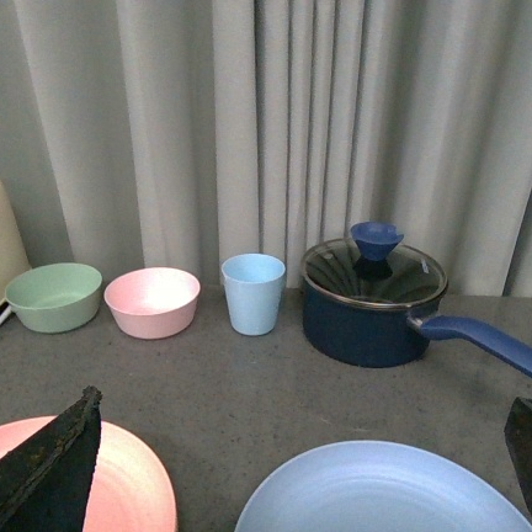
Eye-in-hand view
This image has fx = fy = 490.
The light blue plate at (355, 516) is located 12.8 in from the end effector's fingertips.
Relative to the gripper, the long handle at (527, 360) is on the right.
Counting only the direction the gripper points, the long handle at (527, 360) is ahead of the jaw tips by 10.4 in.
